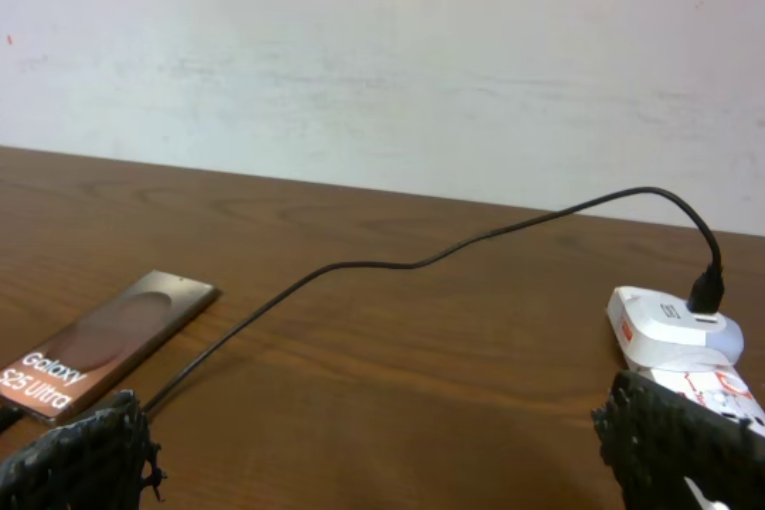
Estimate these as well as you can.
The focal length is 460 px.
Prompt: Does the end effector need a leftward or rightward shift to align with the black plug seen at [707, 292]?
Response: right

Prompt: What's the forward offset of the black plug seen at [707, 292] from the fingertips along the tool axis? Roughly is fine. Write numbers in words.
Response: twenty centimetres

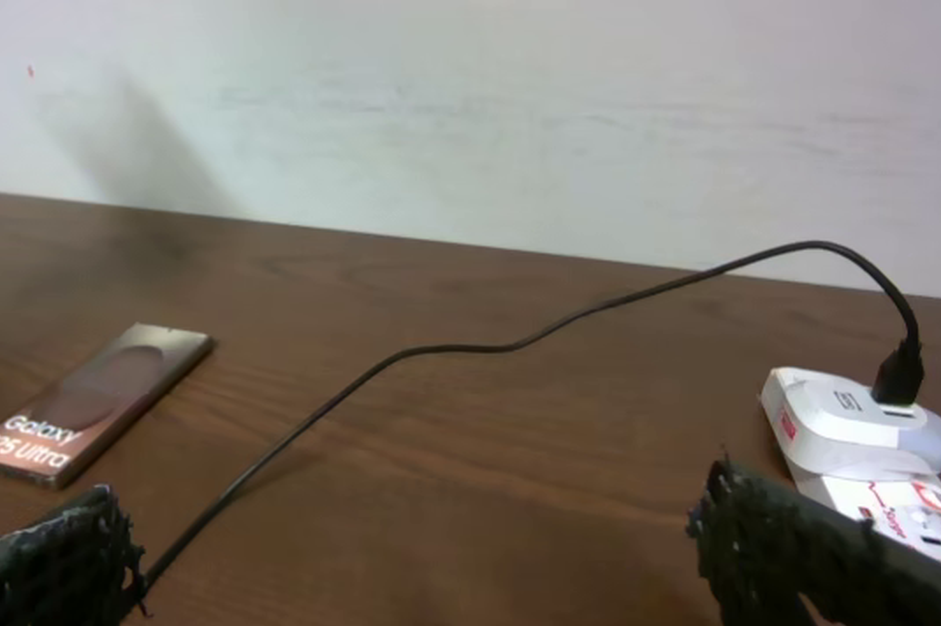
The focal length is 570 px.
Prompt: Does the end effector need a leftward or rightward shift to align with the connector seen at [896, 389]?
Response: right

Prompt: What's the forward offset of the connector seen at [896, 389] from the fingertips along the tool axis? Roughly is fine. Write numbers in words.
Response: eighteen centimetres

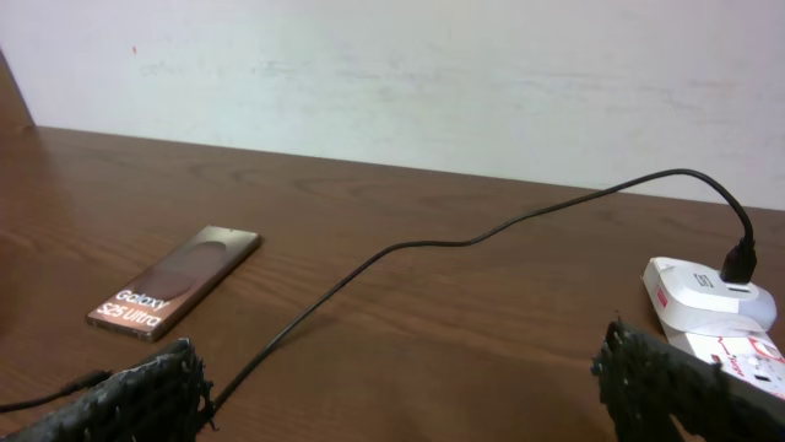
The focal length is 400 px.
Prompt: Does the end effector need a leftward or rightward shift to align with the phone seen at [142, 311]?
Response: left

Prompt: What's the forward offset of the phone from the fingertips along the tool axis? Roughly is fine. Write numbers in words.
Response: twenty centimetres

